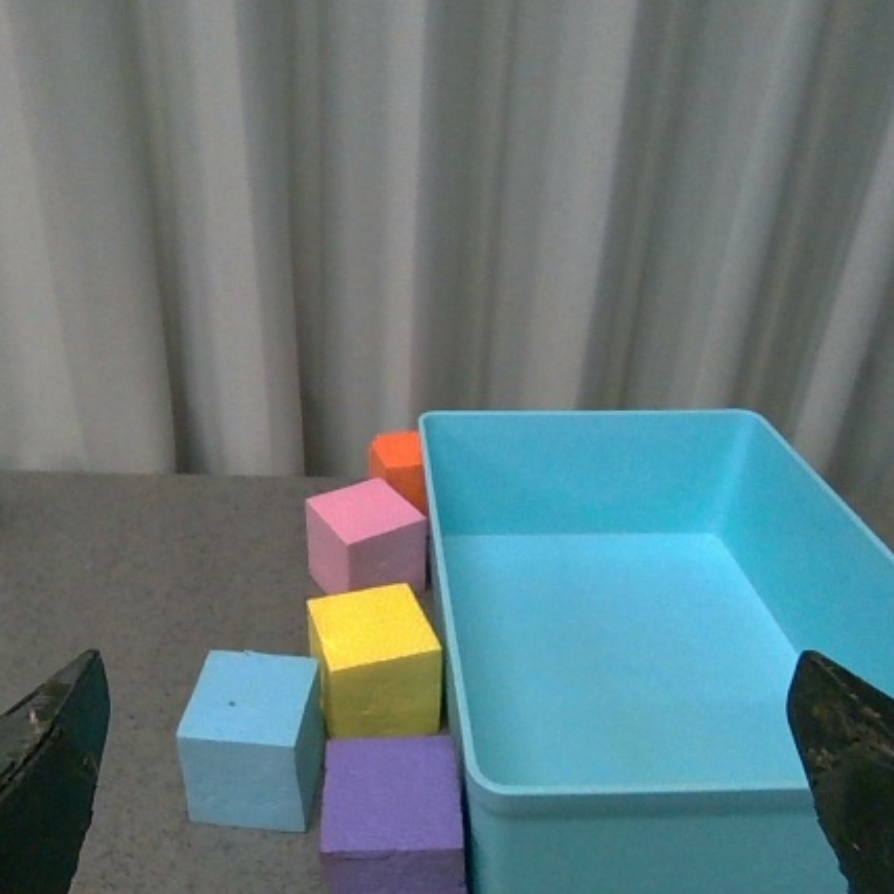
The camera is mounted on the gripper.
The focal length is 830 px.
Along the viewing direction, how far away is the yellow block?
=> 43.6 cm
How far to the left or right of where the gripper is pointing is the yellow block?
=> 0.4 cm left
